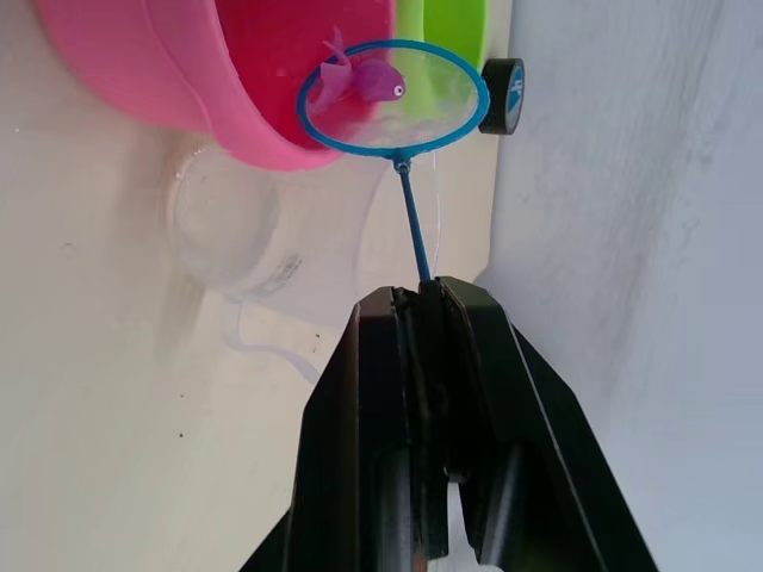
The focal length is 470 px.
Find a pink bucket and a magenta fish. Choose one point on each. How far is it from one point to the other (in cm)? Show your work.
Pink bucket: at (218, 68), depth ≈ 11.2 cm
Magenta fish: at (374, 80), depth ≈ 18.2 cm
Gap in the image plane ≈ 4.6 cm
Depth gap = 18.2 - 11.2 = 7.0 cm
Straight-line distance = √(gap in the image plane² + depth gap²) = √(4.6² + 7.0²) = 8.4 cm
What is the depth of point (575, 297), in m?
0.740
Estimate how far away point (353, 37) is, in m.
0.182
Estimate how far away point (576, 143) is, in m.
0.646
